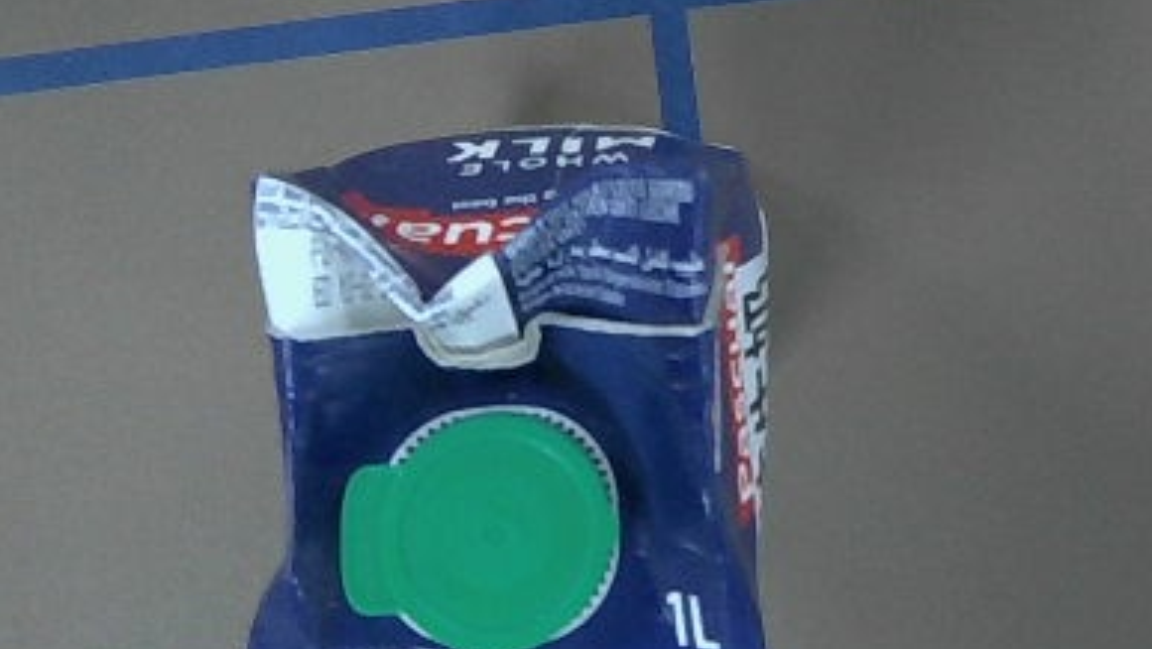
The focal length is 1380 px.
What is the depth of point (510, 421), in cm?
18.6
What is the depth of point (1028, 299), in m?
0.380
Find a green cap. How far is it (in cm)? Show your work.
Position in the image: (480, 546)
Edge pixels: (340, 531), (620, 531)
Size in the image = 620 - 340 = 280 px
Real size ≈ 3.7 cm
Depth = focal length · real size / size in the image = 1380 · 3.7 / 280 = 18.2 cm
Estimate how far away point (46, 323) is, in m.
0.381
